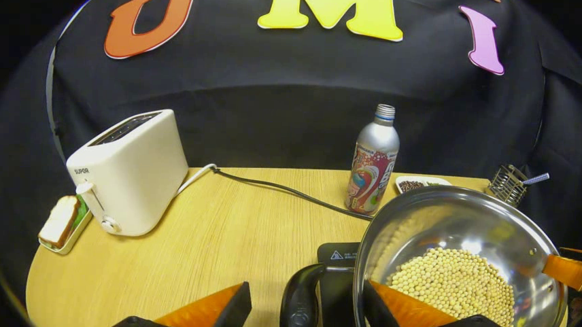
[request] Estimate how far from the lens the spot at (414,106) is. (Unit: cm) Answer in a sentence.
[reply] The distance from the camera to the spot at (414,106) is 48.2 cm.
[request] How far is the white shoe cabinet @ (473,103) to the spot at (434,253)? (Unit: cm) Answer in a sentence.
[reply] The camera can't see the white shoe cabinet from here.
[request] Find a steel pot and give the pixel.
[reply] (463,210)
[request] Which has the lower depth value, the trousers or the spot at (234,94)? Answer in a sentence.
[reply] I can't find the trousers in this picture.
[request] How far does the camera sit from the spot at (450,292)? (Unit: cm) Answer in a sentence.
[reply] The spot at (450,292) has a depth from the camera of 14.1 cm.
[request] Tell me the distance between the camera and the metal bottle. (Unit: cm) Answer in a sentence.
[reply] Along the camera's viewing axis, the metal bottle is 27.9 cm out.
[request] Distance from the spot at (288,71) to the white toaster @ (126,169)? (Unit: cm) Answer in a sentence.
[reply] The vector from the white toaster @ (126,169) to the spot at (288,71) has a length of 40.2 cm.
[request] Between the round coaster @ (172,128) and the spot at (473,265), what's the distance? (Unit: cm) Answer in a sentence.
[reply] I can't tell, because I don't see any round coaster.
